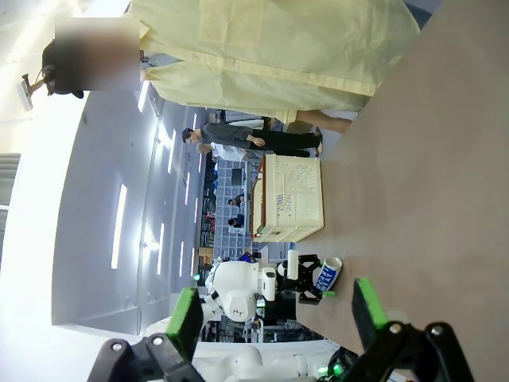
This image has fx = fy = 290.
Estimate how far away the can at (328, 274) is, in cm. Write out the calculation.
Physical size: about 10.1 cm
Endpoints: (323, 290), (335, 257)
Size in the image = sqrt((335 - 323)^2 + (290 - 257)^2) = 35 px
Distance = focal length * physical size / size in the image = 290 * 10.1 / 35 = 83.7 cm
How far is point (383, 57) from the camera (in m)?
0.588
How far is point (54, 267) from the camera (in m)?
1.973
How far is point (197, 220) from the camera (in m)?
5.738
